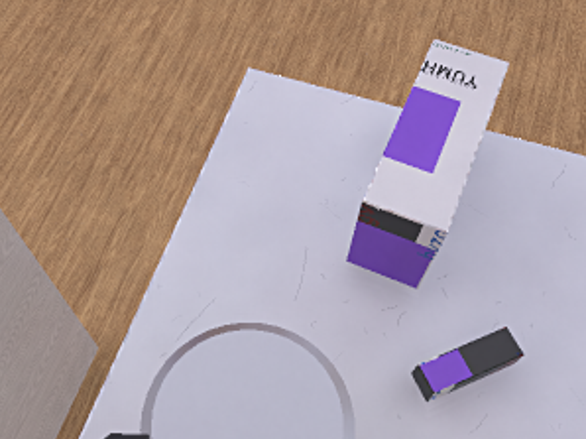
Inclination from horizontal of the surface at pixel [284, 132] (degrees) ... 0 deg
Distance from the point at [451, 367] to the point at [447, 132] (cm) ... 11.3 cm
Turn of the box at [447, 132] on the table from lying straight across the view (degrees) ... 67 deg
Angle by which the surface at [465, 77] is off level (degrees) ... 0 deg
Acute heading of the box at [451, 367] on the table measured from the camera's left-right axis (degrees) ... 24 deg
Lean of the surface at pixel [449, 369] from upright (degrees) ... 90 deg
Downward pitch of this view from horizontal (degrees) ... 60 deg
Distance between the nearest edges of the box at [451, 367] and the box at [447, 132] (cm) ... 3.9 cm
